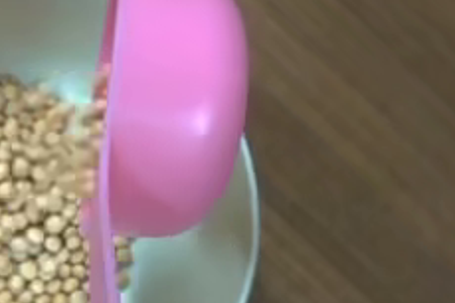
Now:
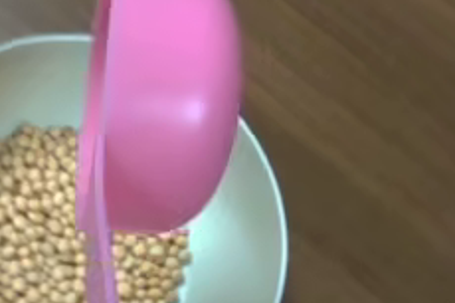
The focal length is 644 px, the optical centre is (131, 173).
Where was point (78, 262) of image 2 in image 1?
[8, 237]
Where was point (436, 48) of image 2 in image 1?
[440, 9]
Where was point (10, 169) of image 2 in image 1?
out of view
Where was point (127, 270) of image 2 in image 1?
[69, 248]
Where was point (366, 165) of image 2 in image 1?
[355, 137]
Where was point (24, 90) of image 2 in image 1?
out of view
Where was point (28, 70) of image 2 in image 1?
out of view
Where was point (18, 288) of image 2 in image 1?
out of view
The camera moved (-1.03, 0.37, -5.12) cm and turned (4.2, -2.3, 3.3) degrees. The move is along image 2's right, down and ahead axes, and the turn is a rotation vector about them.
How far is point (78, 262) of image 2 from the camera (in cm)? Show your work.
In image 1: (8, 237)
Lens distortion: small
With the camera's turn undone = (8, 237) rotated by (-4.2, 2.3, -3.3) degrees = (39, 291)
Disparity in x = 39 - 78 = -39 px
Pixels from centre = 39 - 131 = -92 px
Depth = (focal length * move right - pixels from centre * move ahead) / disparity = (644 * (-1.03) - (-92) * (-5.12)) / (-39) = (-663.32 - 471.04) / (-39) = -1134.36 / (-39) = 29.1 cm
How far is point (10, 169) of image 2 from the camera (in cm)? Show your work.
In image 1: out of view, so can't triangulate
Depth by eye ~ 30.3 cm
